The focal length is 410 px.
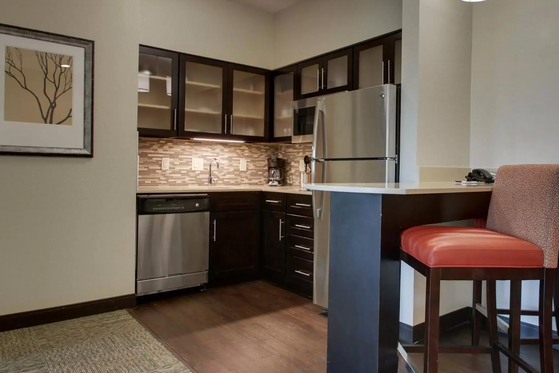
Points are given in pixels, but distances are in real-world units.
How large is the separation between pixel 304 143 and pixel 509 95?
82.4 inches

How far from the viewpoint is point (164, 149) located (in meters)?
4.08

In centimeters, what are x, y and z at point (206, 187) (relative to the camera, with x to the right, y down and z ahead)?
(-69, 0, 408)

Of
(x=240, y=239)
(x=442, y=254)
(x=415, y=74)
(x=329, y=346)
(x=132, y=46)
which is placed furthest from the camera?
(x=240, y=239)

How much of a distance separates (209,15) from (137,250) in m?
2.32

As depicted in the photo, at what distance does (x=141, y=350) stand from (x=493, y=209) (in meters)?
2.08

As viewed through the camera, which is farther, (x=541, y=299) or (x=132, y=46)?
(x=132, y=46)

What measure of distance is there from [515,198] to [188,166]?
324cm

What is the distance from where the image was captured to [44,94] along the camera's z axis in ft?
9.73

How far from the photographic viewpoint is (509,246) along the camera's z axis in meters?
1.40

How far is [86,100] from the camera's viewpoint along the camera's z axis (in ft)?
10.2

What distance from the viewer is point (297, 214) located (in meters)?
3.57

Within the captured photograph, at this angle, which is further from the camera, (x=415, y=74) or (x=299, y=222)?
(x=299, y=222)

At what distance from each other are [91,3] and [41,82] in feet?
2.27

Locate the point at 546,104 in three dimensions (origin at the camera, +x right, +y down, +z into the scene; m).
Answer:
(1.72, -0.52, 2.46)

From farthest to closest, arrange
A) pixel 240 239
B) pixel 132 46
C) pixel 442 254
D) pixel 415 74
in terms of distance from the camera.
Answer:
1. pixel 240 239
2. pixel 132 46
3. pixel 415 74
4. pixel 442 254

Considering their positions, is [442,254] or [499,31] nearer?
[442,254]

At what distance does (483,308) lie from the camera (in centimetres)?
225

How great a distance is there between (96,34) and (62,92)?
503 millimetres

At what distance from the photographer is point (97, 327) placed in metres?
2.95

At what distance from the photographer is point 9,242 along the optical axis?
2922 mm

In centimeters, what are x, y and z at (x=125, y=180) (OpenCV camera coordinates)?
(-117, -6, 331)

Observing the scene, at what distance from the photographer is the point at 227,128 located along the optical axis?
407 centimetres
